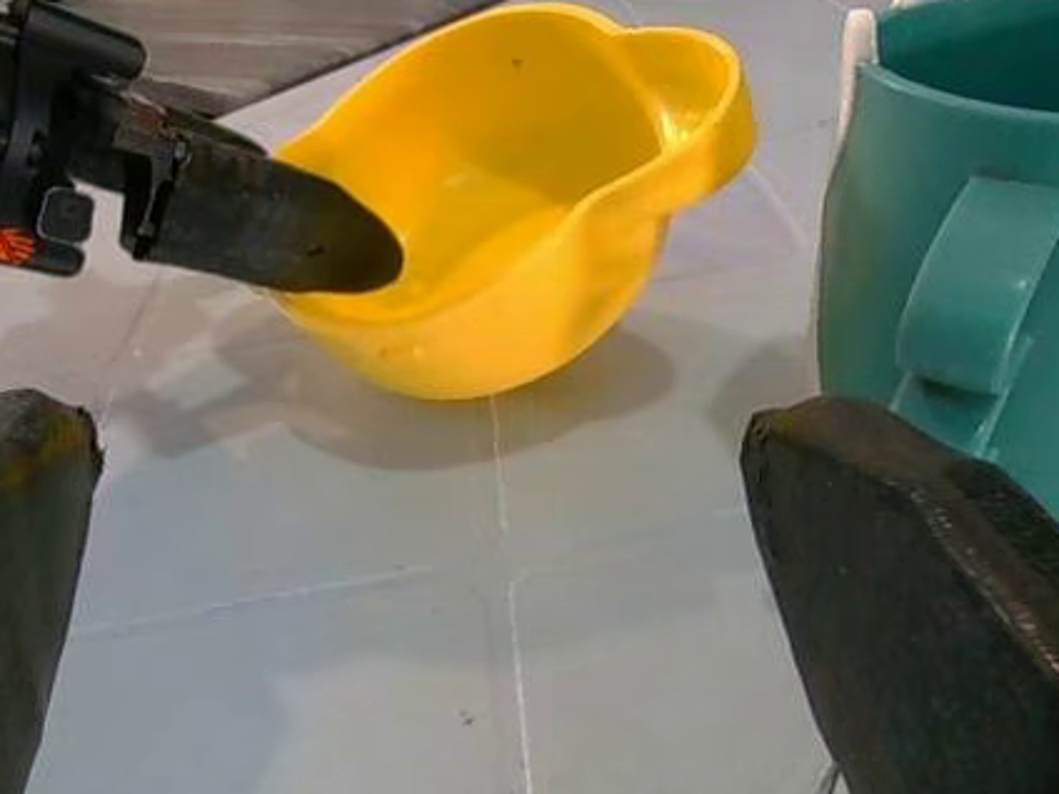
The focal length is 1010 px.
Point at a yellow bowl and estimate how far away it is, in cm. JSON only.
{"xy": [533, 141], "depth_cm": 28.8}
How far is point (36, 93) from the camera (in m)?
0.21
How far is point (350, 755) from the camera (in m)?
0.18
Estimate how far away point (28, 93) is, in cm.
21.0
